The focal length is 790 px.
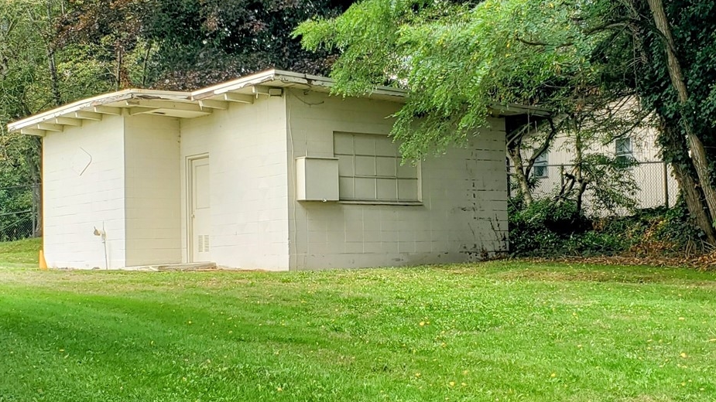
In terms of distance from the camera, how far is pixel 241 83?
41.2 feet

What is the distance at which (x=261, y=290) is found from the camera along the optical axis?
9.55m

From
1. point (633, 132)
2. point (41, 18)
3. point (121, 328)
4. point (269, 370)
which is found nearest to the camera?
point (269, 370)

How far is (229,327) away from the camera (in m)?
7.06

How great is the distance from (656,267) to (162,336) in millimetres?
8375

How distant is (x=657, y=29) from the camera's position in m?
12.5

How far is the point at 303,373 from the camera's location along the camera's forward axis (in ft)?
17.6

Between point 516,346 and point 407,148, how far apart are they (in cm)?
694

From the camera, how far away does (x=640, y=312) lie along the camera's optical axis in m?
7.49

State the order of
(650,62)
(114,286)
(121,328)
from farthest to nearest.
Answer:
1. (650,62)
2. (114,286)
3. (121,328)

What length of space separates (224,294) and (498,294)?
10.4 ft

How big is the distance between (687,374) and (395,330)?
8.14 ft

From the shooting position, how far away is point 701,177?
40.8 ft

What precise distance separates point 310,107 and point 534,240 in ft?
18.3

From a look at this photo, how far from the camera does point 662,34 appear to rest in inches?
485

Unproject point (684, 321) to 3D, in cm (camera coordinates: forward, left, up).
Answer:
(695, -285, -106)

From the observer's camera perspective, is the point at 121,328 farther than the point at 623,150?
No

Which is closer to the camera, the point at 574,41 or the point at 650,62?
the point at 574,41

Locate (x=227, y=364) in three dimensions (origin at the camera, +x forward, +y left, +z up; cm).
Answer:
(562, 93, -117)

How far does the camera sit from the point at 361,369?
5472mm

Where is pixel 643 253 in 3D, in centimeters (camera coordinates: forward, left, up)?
(1375, -493, -92)

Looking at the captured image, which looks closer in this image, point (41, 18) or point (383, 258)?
point (383, 258)

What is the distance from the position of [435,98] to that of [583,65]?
11.5 ft
